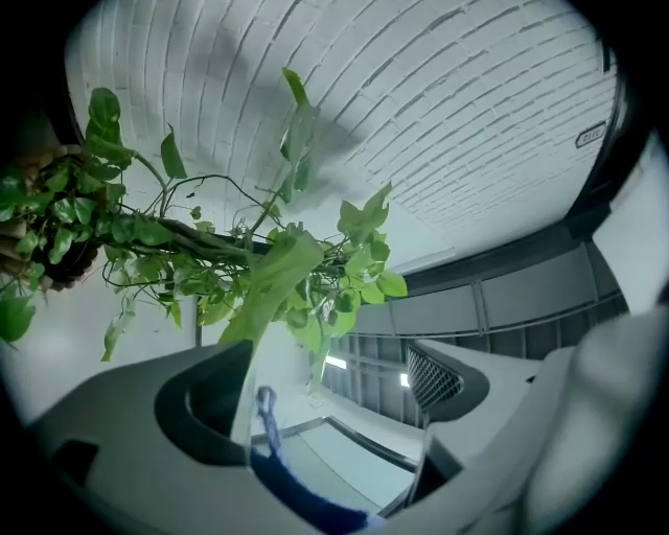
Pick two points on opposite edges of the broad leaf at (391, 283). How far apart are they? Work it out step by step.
Physical size: about 13.2 cm
Edge pixels: (376, 283), (405, 283)
Size in the image = 405 - 376 = 29 px
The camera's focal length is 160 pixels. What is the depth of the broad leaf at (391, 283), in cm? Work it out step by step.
Distance = focal length * physical size / size in the image = 160 * 13.2 / 29 = 72.8 cm
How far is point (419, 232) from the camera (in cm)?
111.6
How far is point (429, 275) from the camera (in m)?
2.30
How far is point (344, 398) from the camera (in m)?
3.18
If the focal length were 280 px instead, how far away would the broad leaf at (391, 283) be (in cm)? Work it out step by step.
Distance = focal length * physical size / size in the image = 280 * 13.2 / 29 = 127.4 cm
